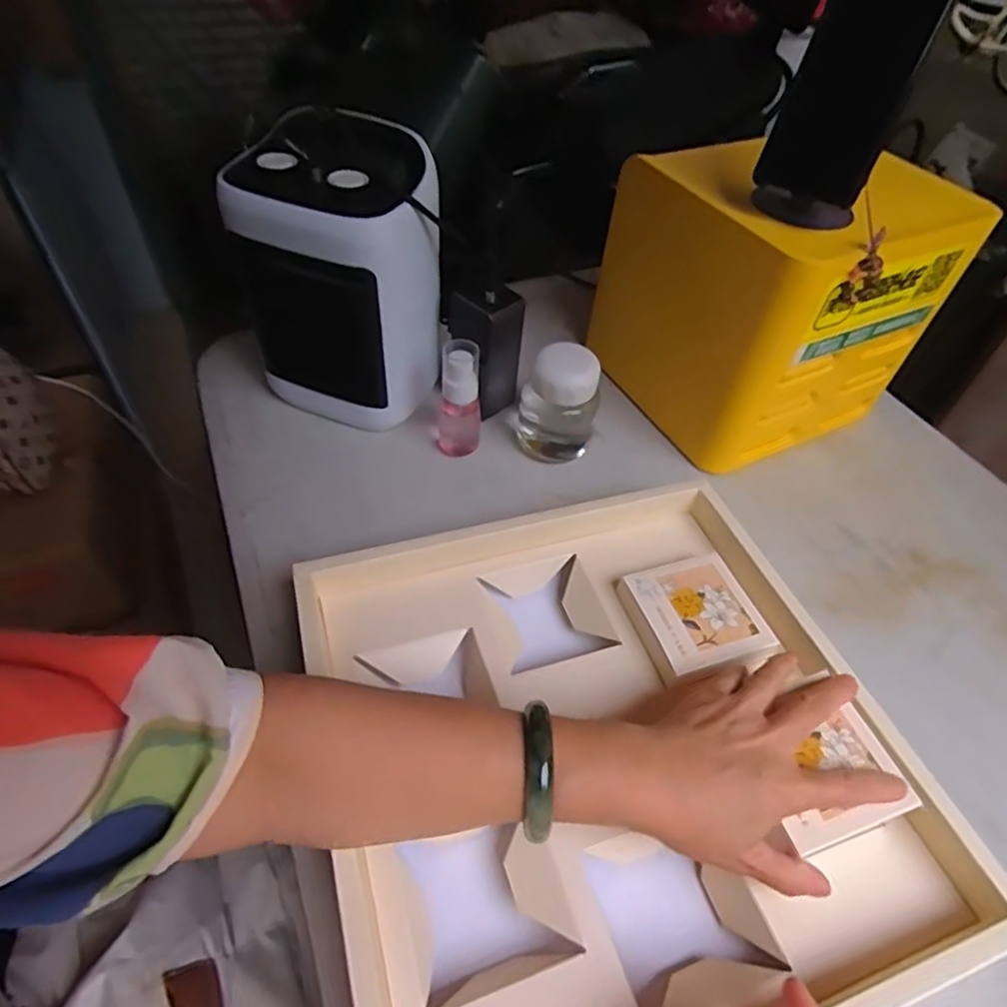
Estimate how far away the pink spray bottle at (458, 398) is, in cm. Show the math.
Endpoints: (464, 340), (457, 457)
Real span ≈ 11.1 cm
Span in pixels = √((464 - 457)² + (457 - 340)²) = 117 px
Focal length ≈ 620 px
Depth = focal length · real span / span in pixels = 620 · 11.1 / 117 = 58.8 cm
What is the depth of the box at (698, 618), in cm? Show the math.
Endpoints: (700, 557), (757, 666)
Real span ≈ 9.2 cm
Span in pixels = √((757 - 700)² + (666 - 557)²) = 123 px
Depth = focal length · real span / span in pixels = 620 · 9.2 / 123 = 46.4 cm
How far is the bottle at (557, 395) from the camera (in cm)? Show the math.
Endpoints: (570, 341), (544, 462)
Real span ≈ 12.0 cm
Span in pixels = √((570 - 544)² + (462 - 341)²) = 124 px
Depth = focal length · real span / span in pixels = 620 · 12.0 / 124 = 60.0 cm
